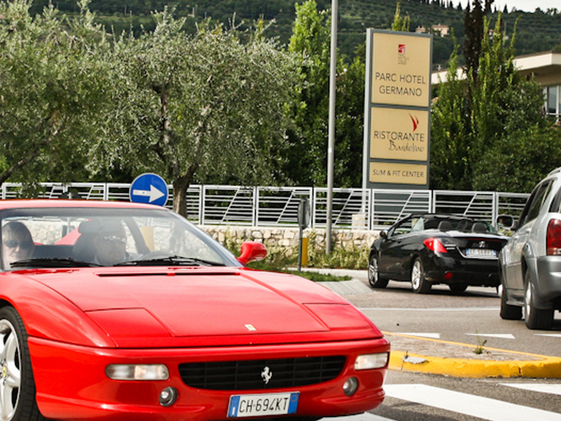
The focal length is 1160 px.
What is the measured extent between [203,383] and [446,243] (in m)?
16.2

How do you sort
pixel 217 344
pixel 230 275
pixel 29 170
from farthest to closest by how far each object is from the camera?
pixel 29 170, pixel 230 275, pixel 217 344

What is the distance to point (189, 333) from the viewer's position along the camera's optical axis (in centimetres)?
566

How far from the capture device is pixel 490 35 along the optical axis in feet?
145

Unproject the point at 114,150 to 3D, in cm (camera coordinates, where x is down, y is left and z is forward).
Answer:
(-174, 479, 3330)

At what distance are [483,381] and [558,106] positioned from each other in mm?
43772

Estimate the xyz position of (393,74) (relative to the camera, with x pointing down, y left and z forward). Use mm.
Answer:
(-3883, -3217, 33101)

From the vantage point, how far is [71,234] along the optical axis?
22.4ft

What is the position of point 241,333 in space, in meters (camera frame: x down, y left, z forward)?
(0.61, 0.19, 5.76)

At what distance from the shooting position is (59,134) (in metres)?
28.4

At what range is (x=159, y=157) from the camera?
112 feet

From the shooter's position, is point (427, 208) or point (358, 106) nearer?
point (427, 208)

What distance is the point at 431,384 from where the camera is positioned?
28.8ft

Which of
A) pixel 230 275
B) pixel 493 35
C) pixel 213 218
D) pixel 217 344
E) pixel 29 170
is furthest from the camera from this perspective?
pixel 493 35

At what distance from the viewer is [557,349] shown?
11.8 metres

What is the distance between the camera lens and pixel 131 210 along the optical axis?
7.17 metres

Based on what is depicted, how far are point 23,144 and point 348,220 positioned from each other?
36.1 ft

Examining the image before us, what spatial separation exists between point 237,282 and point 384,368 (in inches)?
36.8

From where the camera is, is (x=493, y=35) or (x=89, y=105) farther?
(x=493, y=35)

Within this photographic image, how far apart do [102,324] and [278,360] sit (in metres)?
0.90

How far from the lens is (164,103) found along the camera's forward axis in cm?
3386

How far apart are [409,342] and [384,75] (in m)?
22.7

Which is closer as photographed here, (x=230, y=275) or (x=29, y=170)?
(x=230, y=275)
